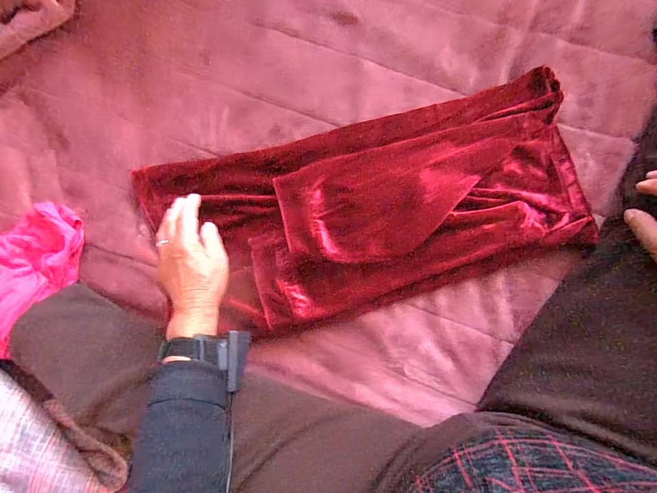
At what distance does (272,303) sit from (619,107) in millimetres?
533

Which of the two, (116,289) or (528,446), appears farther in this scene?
(116,289)

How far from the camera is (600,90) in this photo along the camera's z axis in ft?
1.586

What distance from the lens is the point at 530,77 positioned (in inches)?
17.95

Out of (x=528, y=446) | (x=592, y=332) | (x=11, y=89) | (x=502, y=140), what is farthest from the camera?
(x=11, y=89)

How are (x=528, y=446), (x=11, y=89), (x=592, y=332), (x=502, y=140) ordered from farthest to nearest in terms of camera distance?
(x=11, y=89)
(x=502, y=140)
(x=592, y=332)
(x=528, y=446)

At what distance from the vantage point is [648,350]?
0.386m

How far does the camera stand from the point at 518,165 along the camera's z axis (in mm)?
486

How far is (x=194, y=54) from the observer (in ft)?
1.719

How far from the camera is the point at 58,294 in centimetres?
51.9

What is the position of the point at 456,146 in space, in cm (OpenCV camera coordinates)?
(17.5, -13.7, 49.0)

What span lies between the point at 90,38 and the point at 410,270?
56.6 cm

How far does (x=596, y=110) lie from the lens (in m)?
0.485

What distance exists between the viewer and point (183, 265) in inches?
16.30

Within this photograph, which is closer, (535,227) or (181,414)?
(181,414)

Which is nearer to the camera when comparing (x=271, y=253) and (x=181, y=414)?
(x=181, y=414)

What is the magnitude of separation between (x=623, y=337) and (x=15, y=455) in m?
0.788

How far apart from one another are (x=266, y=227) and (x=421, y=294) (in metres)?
0.236

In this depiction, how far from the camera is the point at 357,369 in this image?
0.519 meters

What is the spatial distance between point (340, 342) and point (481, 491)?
0.852ft

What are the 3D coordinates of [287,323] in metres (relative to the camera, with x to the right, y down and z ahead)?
(-0.057, 0.108, 0.506)

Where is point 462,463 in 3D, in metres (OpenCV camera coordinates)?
(0.126, 0.205, 0.341)

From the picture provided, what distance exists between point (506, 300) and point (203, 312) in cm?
39.5
